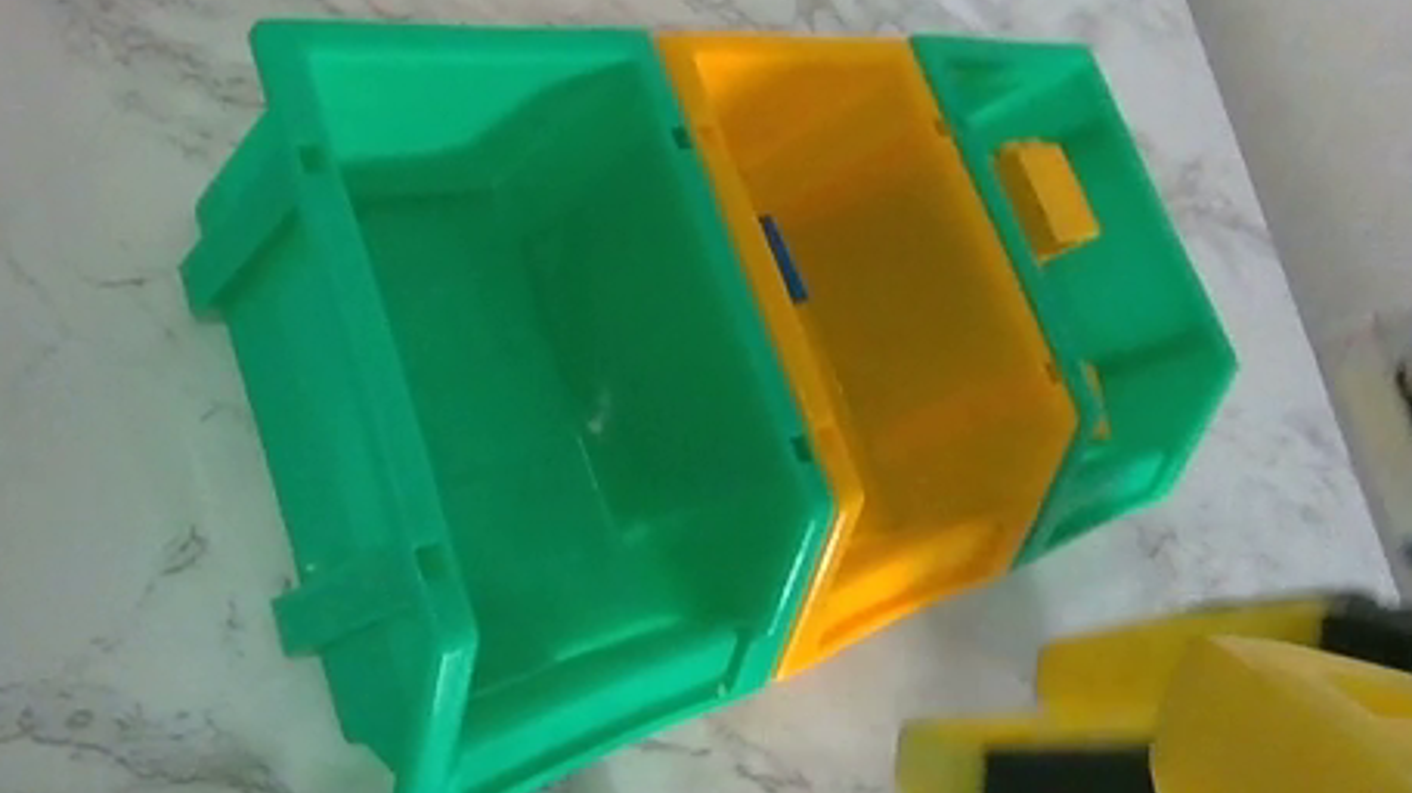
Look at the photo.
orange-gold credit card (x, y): Not in view
